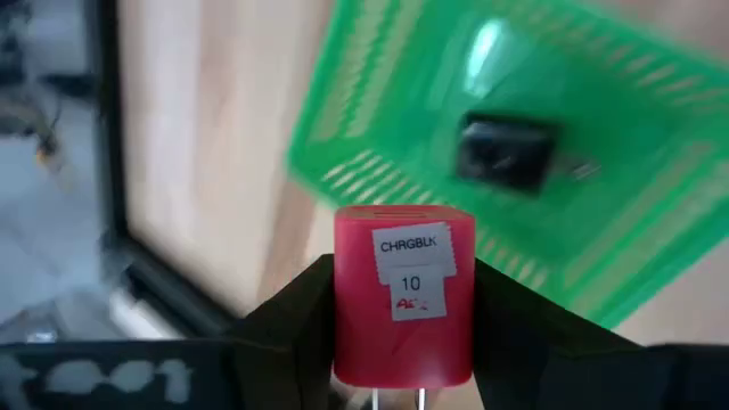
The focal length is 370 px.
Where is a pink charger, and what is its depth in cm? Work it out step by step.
Position in the image: (403, 244)
Edge pixels: (335, 296), (472, 297)
Size in the image = sqrt((472 - 335)**2 + (297 - 296)**2) = 137 px
Actual size ~ 3.0 cm
Depth = focal length * actual size / size in the image = 370 * 3.0 / 137 = 8.1 cm
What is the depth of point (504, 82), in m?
0.181
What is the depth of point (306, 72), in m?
0.240
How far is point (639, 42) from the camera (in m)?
0.135
